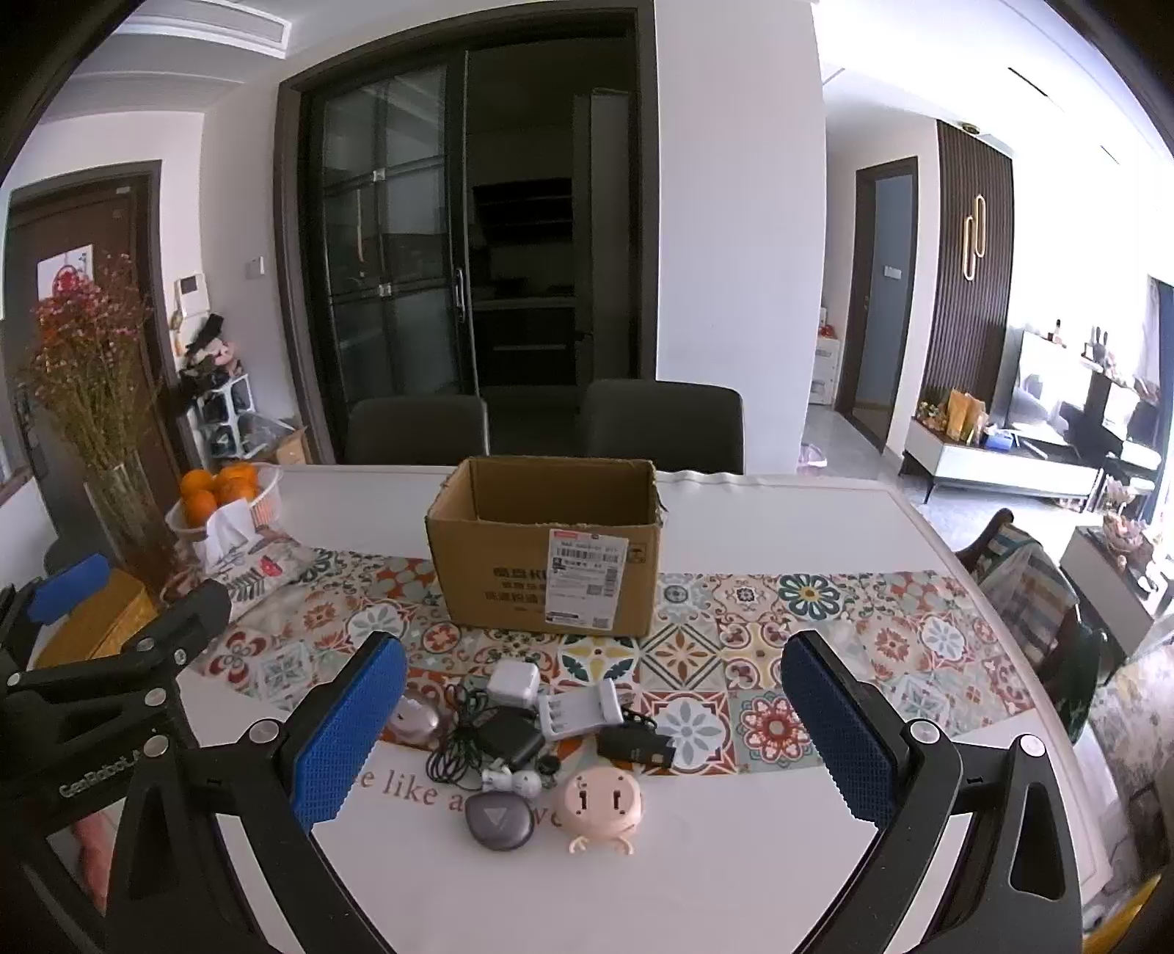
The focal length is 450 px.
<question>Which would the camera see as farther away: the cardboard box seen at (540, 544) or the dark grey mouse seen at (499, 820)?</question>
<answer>It's the cardboard box.</answer>
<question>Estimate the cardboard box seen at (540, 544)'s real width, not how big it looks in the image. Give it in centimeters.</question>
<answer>That'd be about 23.4 centimeters.</answer>
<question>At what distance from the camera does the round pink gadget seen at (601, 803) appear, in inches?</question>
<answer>The camera is 11.7 inches from the round pink gadget seen at (601, 803).</answer>
